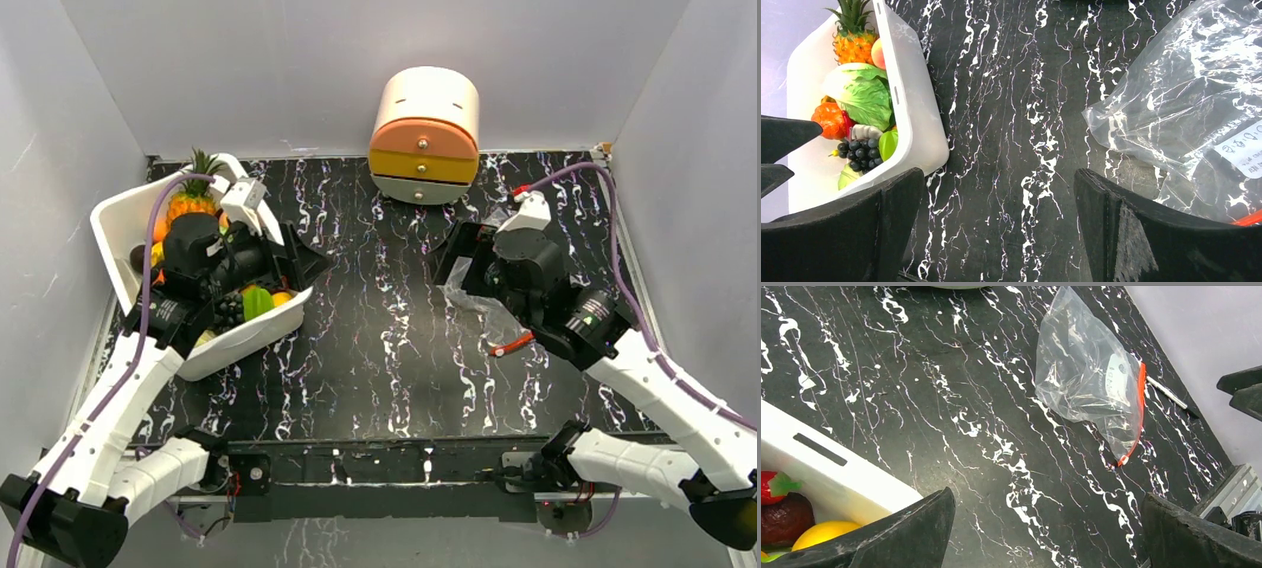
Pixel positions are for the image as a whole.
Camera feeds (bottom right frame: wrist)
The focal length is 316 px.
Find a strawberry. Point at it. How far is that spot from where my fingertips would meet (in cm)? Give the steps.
Where the fingertips would meet: at (1045, 495), depth ~ 14.9 cm
Strawberry: at (765, 486), depth ~ 25.3 cm
Ahead = object depth - fingertip depth = 25.3 - 14.9 = 10.4 cm
Right of the fingertips ~ -23.0 cm
Down from the fingertips ~ 0.6 cm
Distance = sqrt(ahead**2 + right**2 + down**2) = sqrt(10.4**2 + (-23.0)**2 + 0.6**2) = 25.2 cm
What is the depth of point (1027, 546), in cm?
42.8
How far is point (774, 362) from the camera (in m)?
0.350
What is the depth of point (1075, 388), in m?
0.563
